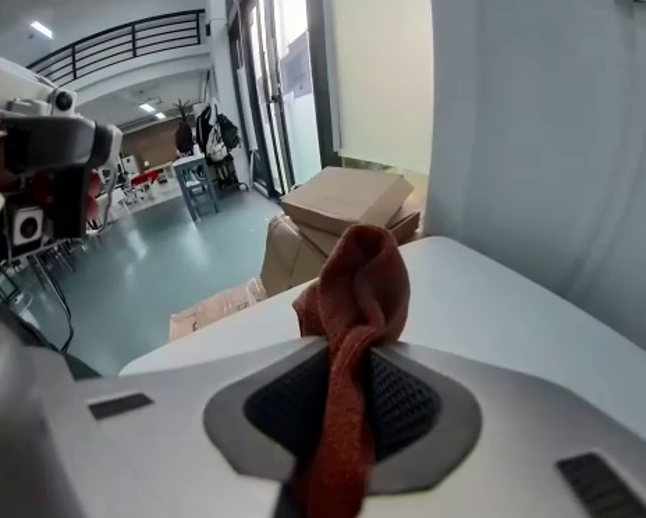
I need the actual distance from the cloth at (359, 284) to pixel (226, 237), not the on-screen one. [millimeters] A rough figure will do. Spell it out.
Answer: Two thousand two hundred eighty-three millimetres.
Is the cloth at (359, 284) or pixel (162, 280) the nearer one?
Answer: The cloth at (359, 284).
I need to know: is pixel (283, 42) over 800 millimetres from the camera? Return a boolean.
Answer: True
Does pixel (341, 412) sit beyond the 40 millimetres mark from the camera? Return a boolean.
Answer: True
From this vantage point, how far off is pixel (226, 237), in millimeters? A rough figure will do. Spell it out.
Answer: Two thousand one hundred twenty-four millimetres.
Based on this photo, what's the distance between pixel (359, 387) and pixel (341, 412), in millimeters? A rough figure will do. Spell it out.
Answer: Sixteen millimetres.
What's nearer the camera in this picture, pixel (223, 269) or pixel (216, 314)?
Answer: Pixel (216, 314).
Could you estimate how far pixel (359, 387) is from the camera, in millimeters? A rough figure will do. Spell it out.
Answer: Ninety-seven millimetres.
